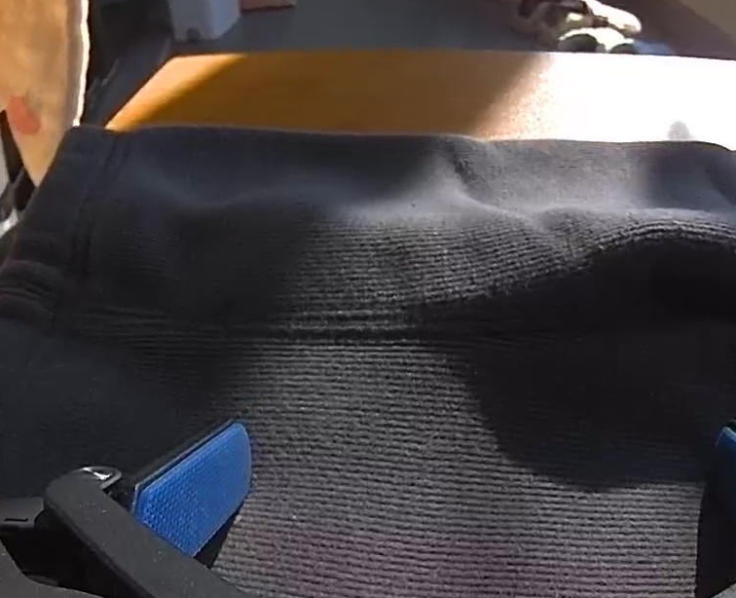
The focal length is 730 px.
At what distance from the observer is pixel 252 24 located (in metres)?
2.015

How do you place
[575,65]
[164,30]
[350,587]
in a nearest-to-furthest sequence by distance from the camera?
[350,587] → [575,65] → [164,30]

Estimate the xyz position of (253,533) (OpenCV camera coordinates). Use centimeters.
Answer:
(-2.3, 4.5, 13.5)

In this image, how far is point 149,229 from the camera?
186 millimetres

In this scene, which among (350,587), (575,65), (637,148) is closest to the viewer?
(350,587)

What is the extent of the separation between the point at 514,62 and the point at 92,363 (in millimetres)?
238

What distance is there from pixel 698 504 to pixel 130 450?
0.378 feet

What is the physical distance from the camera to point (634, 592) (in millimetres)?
117

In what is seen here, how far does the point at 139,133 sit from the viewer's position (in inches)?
9.10

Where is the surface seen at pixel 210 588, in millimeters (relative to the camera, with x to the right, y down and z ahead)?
(-18, 32, 75)

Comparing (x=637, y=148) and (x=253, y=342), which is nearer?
(x=253, y=342)

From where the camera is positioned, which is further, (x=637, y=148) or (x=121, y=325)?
(x=637, y=148)

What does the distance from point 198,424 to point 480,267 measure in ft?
0.234

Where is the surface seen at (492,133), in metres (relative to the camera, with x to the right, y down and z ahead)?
(0.047, -0.063, 0.272)

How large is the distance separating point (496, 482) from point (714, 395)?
0.051 meters

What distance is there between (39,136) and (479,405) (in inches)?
14.04

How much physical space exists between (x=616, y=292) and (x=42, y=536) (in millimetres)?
126

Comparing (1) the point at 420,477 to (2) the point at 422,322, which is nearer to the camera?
(1) the point at 420,477

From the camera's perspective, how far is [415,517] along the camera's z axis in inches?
5.25

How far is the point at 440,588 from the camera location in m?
0.124

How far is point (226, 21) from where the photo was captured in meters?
1.973

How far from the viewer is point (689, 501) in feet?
0.419

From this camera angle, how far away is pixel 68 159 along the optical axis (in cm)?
21.7
